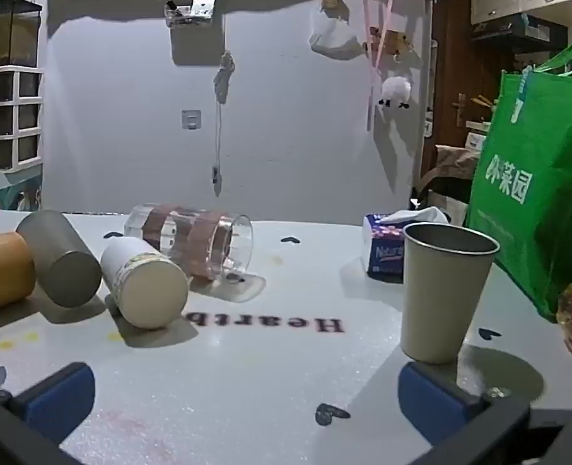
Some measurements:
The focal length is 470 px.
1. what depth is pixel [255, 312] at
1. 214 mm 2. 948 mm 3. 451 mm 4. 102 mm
3.
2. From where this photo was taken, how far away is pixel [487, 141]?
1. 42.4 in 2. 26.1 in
2.
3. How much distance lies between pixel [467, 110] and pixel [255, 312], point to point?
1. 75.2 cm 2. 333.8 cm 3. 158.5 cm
2.
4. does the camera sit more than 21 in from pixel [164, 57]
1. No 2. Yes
2.
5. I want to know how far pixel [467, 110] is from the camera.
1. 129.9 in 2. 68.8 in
1.
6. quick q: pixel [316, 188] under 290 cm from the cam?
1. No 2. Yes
2.
